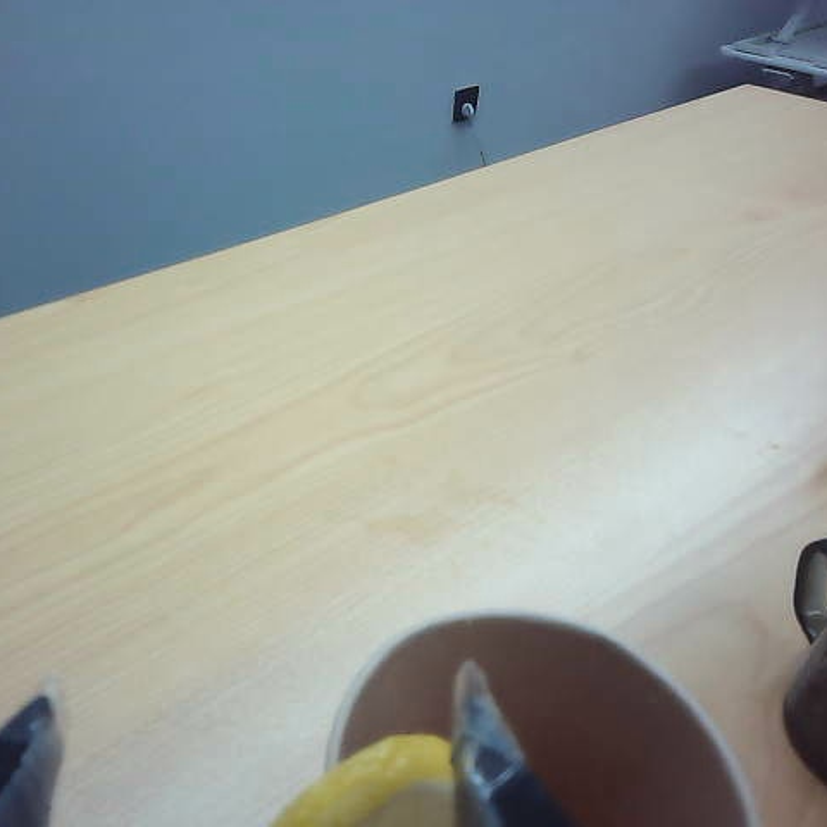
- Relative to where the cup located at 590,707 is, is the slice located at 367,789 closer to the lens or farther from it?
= closer
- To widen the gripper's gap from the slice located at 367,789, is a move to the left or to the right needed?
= left
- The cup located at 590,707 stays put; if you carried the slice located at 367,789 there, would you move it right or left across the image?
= right
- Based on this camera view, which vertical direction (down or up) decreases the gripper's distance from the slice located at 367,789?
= down
